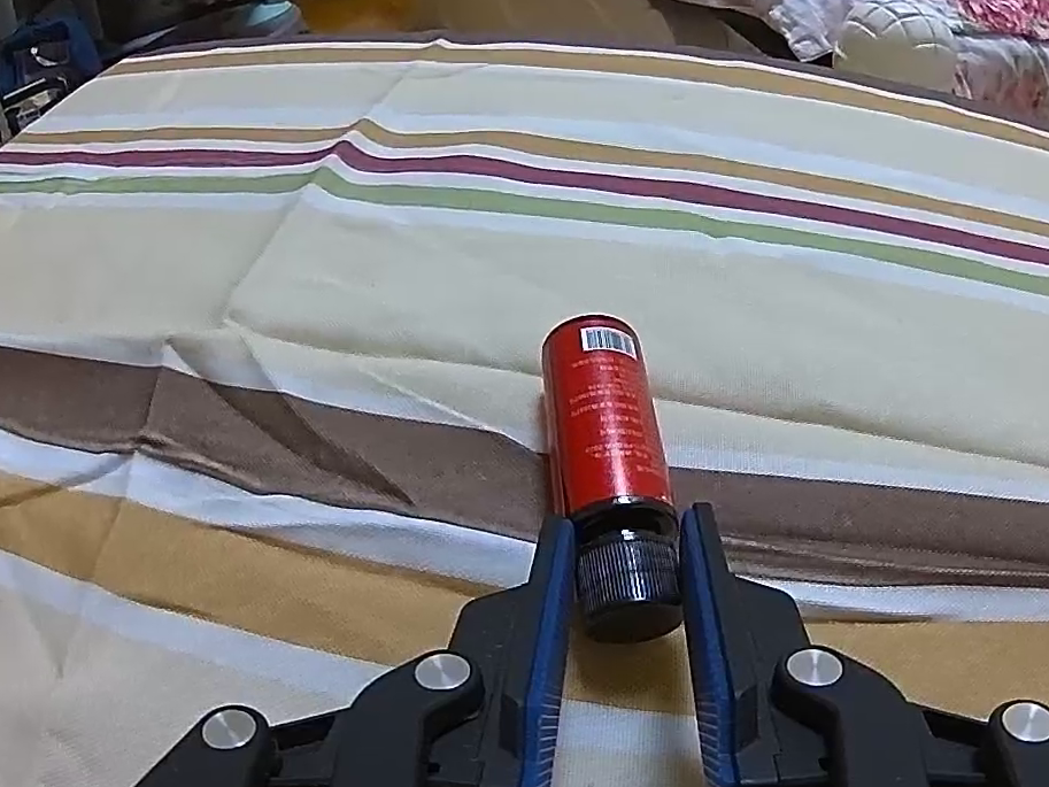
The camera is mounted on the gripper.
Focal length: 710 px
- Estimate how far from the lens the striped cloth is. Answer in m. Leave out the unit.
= 0.154
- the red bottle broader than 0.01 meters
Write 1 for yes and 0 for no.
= 1
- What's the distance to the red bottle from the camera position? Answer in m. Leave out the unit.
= 0.128
